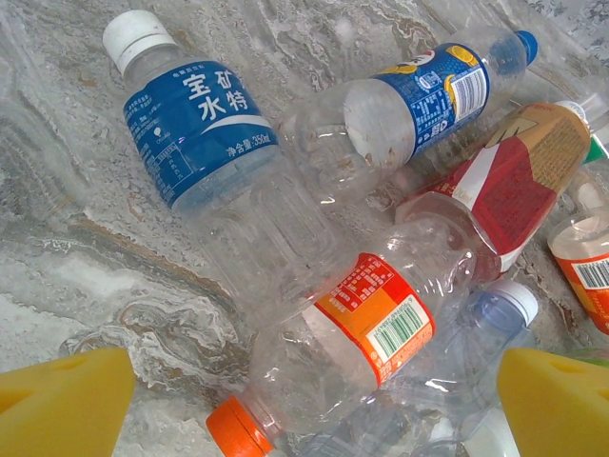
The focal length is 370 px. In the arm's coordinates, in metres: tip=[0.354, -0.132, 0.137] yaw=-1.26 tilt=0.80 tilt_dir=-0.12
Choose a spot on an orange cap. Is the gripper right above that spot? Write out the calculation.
Orange cap: at (238, 437)
Going straight down, the gripper lands at: (224, 348)
Error right in the image ~ 0.001 m
Error up in the image ~ -0.035 m
Image right, in the arm's axes = (cos(yaw), sin(yaw)) = (cos(-1.26), sin(-1.26)) = (0.306, -0.952)
Image up, in the arm's axes = (-sin(yaw), cos(yaw)) = (0.952, 0.306)
Move = error right * image right + error up * image up = 0.001 * (0.306, -0.952) + (-0.035) * (0.952, 0.306) = (-0.033, -0.012) m
Target = tip + move = (0.354, -0.132) + (-0.033, -0.012) = (0.321, -0.144) m
Length of the move = sqrt((-0.033)**2 + (-0.012)**2) = 0.035 m
Lined up (within 0.02 m)? 0.035 >= 0.02, so no
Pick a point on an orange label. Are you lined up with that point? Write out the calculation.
Orange label: at (375, 307)
Going straight down, the gripper lands at: (224, 348)
Error right in the image ~ 0.060 m
Error up in the image ~ 0.020 m
Image right, in the arm's axes = (cos(yaw), sin(yaw)) = (cos(-1.26), sin(-1.26)) = (0.306, -0.952)
Image up, in the arm's axes = (-sin(yaw), cos(yaw)) = (0.952, 0.306)
Move = error right * image right + error up * image up = 0.060 * (0.306, -0.952) + 0.020 * (0.952, 0.306) = (0.037, -0.051) m
Target = tip + move = (0.354, -0.132) + (0.037, -0.051) = (0.391, -0.183) m
Length of the move = sqrt(0.037**2 + (-0.051)**2) = 0.063 m
Lined up (within 0.02 m)? 0.063 >= 0.02, so no
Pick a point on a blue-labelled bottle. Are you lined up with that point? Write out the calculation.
Blue-labelled bottle: at (214, 161)
Going straight down, the gripper lands at: (224, 348)
Error right in the image ~ -0.020 m
Error up in the image ~ 0.078 m
Image right, in the arm's axes = (cos(yaw), sin(yaw)) = (cos(-1.26), sin(-1.26)) = (0.306, -0.952)
Image up, in the arm's axes = (-sin(yaw), cos(yaw)) = (0.952, 0.306)
Move = error right * image right + error up * image up = -0.020 * (0.306, -0.952) + 0.078 * (0.952, 0.306) = (0.068, 0.043) m
Target = tip + move = (0.354, -0.132) + (0.068, 0.043) = (0.422, -0.089) m
Length of the move = sqrt(0.068**2 + 0.043**2) = 0.080 m
Lined up (within 0.02 m)? 0.080 >= 0.02, so no
